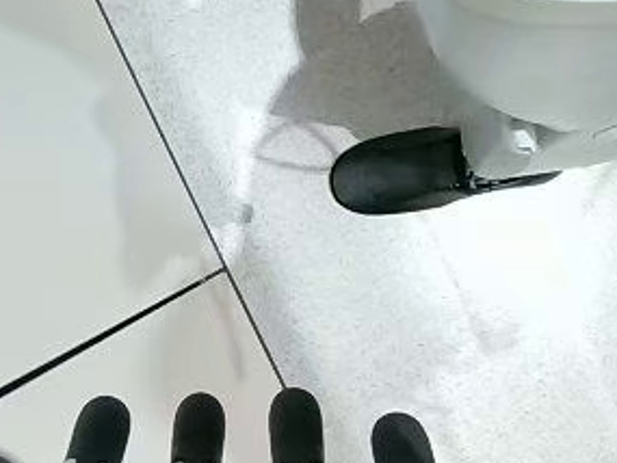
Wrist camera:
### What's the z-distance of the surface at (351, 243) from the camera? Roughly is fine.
59 cm

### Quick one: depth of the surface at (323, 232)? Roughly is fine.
59 cm

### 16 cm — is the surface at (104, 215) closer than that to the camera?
No

